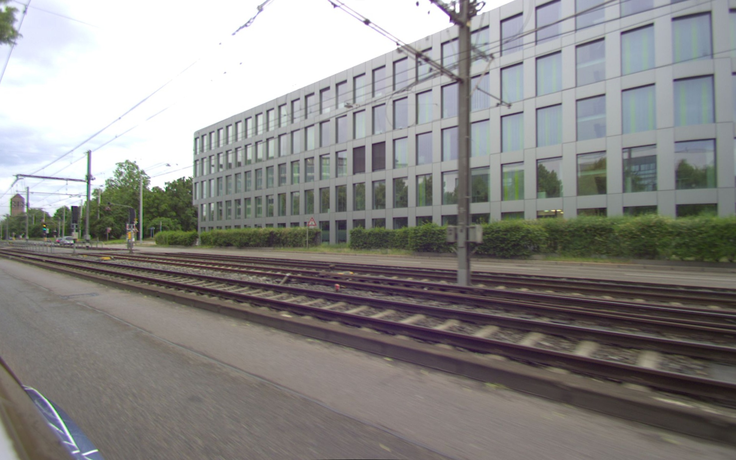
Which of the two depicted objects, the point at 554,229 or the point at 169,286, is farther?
the point at 554,229

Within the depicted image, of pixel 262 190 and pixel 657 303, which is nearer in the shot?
pixel 657 303

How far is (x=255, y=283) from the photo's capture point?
12240mm

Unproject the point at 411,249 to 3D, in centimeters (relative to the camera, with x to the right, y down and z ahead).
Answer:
(318, 130, 2498)

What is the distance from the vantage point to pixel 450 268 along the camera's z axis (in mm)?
17557

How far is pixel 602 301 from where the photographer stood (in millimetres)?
7578

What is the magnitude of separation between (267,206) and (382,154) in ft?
62.3

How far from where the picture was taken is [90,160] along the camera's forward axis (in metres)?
42.0

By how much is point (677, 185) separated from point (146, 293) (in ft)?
86.8

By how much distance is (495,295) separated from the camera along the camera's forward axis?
29.8ft

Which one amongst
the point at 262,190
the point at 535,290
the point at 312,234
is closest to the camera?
the point at 535,290

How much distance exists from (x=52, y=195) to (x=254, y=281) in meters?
39.3

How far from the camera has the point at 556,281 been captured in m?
11.6

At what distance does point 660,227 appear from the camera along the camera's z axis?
1587 centimetres

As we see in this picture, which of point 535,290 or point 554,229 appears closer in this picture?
point 535,290

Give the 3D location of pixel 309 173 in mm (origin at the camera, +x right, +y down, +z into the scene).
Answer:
(-6156, -6205, 44244)

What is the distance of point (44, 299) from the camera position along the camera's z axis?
955 cm

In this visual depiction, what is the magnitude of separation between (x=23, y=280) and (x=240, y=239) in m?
24.3

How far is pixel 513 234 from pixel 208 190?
49.7 m

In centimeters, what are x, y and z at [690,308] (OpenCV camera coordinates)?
(589, 140, 686)

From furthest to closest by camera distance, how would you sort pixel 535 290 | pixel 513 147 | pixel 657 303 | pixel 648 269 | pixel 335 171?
pixel 335 171 > pixel 513 147 > pixel 648 269 > pixel 535 290 > pixel 657 303

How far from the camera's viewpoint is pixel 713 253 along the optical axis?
578 inches

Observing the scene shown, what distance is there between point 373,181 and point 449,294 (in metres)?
27.1
